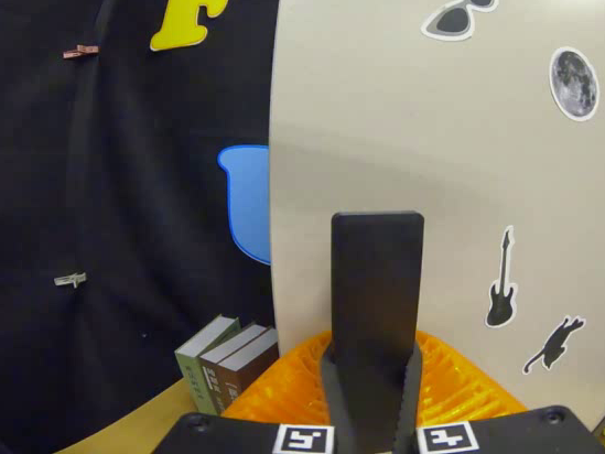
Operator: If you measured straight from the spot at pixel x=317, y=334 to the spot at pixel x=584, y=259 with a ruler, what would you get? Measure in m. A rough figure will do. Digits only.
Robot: 0.14
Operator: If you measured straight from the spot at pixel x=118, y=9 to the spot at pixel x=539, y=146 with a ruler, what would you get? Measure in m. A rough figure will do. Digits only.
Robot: 1.08
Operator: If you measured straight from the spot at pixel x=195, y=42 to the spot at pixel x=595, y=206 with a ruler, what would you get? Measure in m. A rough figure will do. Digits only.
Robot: 0.81
